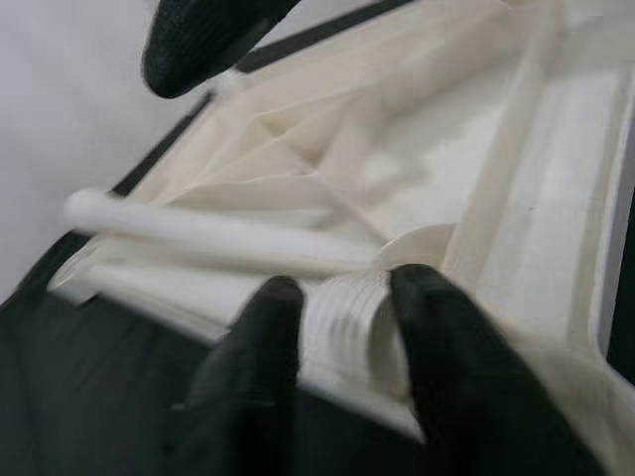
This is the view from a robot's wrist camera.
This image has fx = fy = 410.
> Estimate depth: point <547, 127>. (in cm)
approx. 22.7 cm
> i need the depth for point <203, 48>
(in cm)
approx. 9.5 cm
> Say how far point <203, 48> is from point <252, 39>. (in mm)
approx. 12 mm
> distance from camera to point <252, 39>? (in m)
approx. 0.097 m
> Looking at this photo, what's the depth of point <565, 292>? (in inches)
approx. 6.0 in
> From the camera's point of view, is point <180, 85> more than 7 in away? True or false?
false
